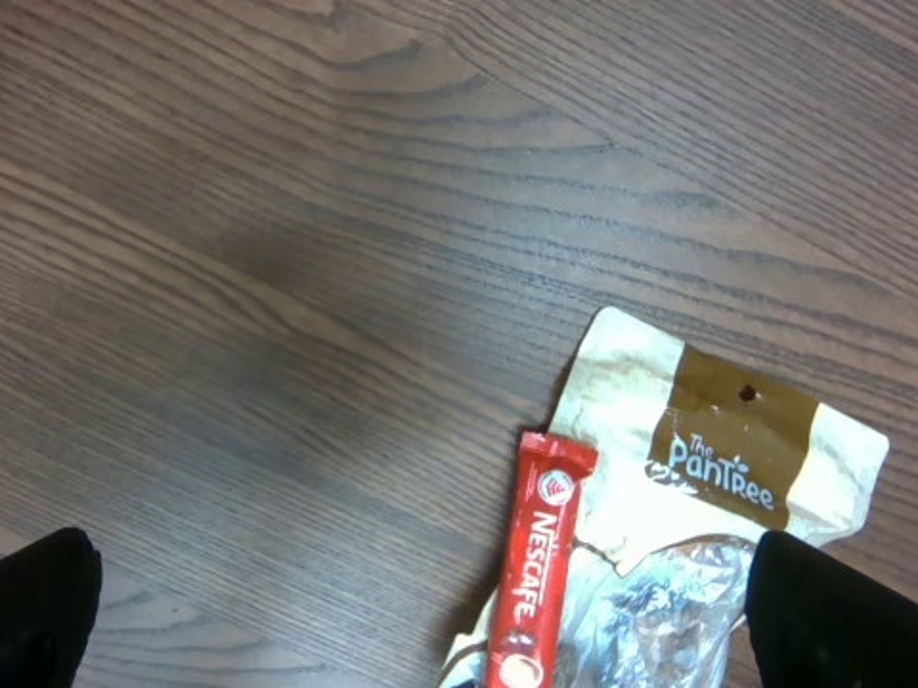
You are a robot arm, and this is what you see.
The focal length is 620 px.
the red Nescafe stick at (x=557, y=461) left or right of hand - right
the red Nescafe stick distance from lens - 0.27 m
left or right from the jaws to the beige snack bag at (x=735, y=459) - right
approach-axis distance from fingertips to the beige snack bag - 0.16 m
